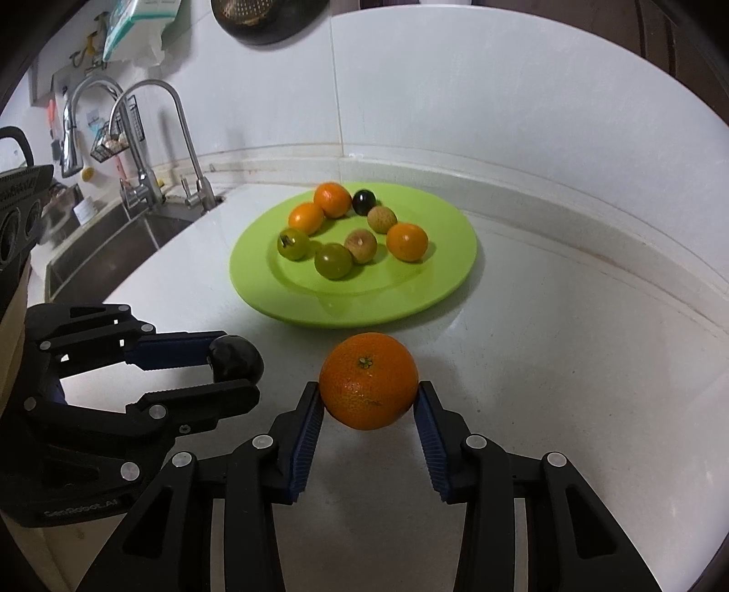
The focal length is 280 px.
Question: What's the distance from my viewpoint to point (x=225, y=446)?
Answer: 134 millimeters

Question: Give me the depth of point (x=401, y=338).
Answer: 182 millimeters

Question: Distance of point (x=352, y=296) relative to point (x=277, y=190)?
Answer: 284 millimeters

